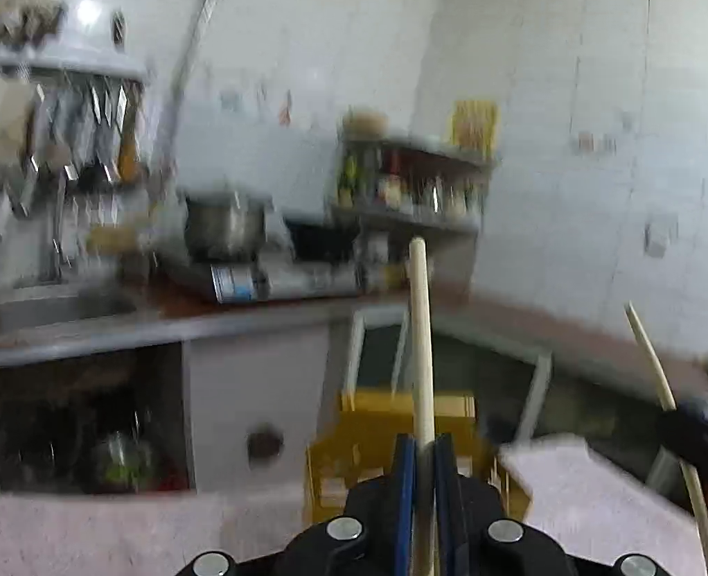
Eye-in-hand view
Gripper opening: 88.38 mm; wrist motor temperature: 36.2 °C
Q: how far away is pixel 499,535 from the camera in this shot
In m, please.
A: Approx. 0.07 m.
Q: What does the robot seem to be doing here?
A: Handling a thin pale stick
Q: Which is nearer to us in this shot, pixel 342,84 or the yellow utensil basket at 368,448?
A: The yellow utensil basket at 368,448.
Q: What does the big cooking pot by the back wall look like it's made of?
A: Shiny metal
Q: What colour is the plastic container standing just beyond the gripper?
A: The plastic container is yellow.
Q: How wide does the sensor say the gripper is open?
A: The sensor gives a gripper opening of 88.38 mm.
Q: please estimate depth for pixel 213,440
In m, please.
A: Approx. 1.08 m.
